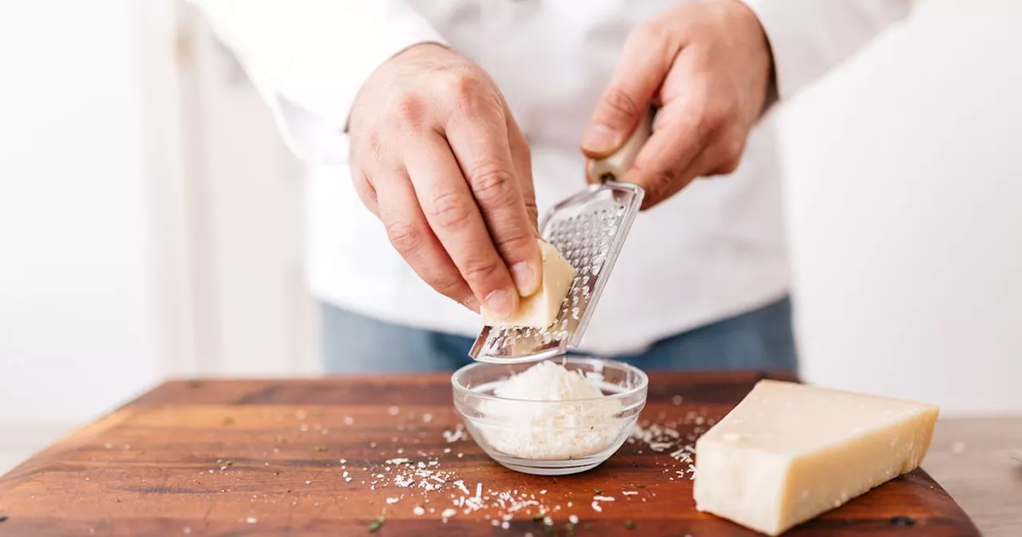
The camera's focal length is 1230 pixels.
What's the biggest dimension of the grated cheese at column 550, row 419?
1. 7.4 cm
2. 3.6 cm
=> 1
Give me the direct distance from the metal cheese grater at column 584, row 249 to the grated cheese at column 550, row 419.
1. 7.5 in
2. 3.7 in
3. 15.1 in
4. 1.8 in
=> 2
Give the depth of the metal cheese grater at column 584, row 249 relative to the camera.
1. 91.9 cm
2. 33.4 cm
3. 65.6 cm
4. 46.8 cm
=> 3
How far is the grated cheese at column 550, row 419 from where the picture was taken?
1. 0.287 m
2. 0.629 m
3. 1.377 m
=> 2
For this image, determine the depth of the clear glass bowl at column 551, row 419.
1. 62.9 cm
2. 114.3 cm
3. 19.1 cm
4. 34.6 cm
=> 1
